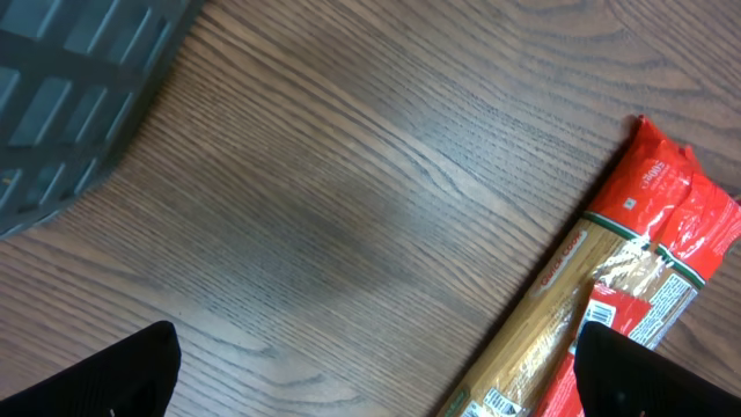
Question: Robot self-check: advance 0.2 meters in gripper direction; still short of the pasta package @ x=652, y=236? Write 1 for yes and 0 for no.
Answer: 0

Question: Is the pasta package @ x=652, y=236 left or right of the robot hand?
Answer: right

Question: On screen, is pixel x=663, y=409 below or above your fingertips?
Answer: below

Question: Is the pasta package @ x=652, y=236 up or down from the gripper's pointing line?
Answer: down

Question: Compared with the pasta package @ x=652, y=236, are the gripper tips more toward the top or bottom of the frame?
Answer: bottom

